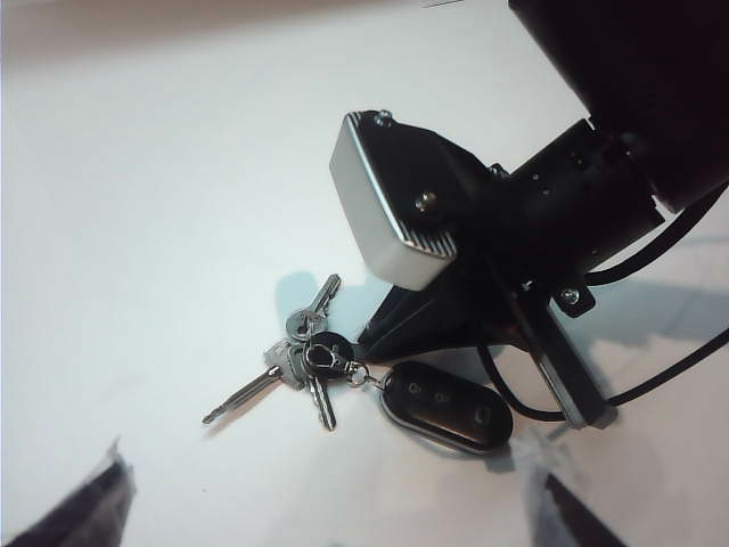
Q1. With a barrier placed midway between the fob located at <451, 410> and the thin key located at <308, 321>, which side of it in the image, right or left, would the arm reach to grab the fob?
A1. Right

Q2. From the camera's viewpoint, should the thin key located at <308, 321> be moved left or right to close the sideways gap to the fob?
A2. Right

